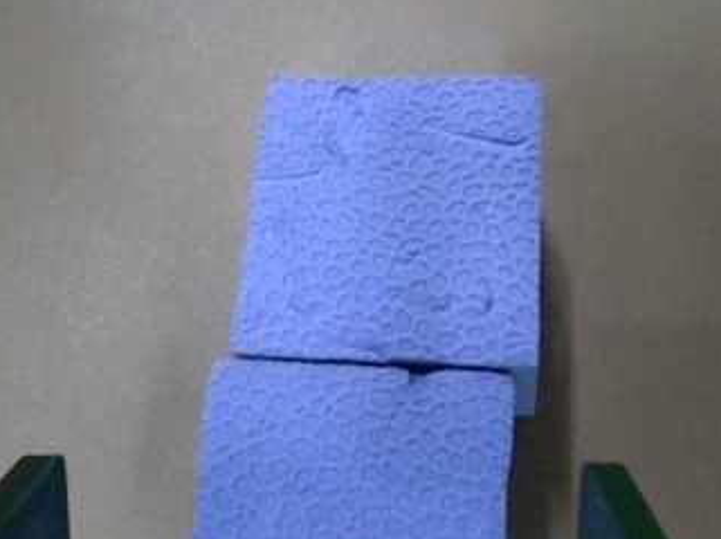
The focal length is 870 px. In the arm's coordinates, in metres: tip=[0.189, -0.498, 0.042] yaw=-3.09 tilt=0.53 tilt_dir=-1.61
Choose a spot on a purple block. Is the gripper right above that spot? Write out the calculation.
Purple block: at (351, 528)
Where the gripper would land: (325, 507)
Offset right in the picture ≈ 0.005 m
Offset up in the picture ≈ -0.004 m
Picture right, in the arm's axes = (cos(yaw), sin(yaw)) = (cos(-3.09), sin(-3.09)) = (-0.999, -0.052)
Picture up, in the arm's axes = (-sin(yaw), cos(yaw)) = (0.052, -0.999)
Move = offset right × picture right + offset up × picture up = 0.005 × (-0.999, -0.052) + (-0.004) × (0.052, -0.999) = (-0.005, 0.004) m
Target = tip + move = (0.189, -0.498) + (-0.005, 0.004) = (0.184, -0.494) m
Length of the move = √((-0.005)² + 0.004²) = 0.006 m
Lined up (within 0.02 m)? 0.006 < 0.02, so yes
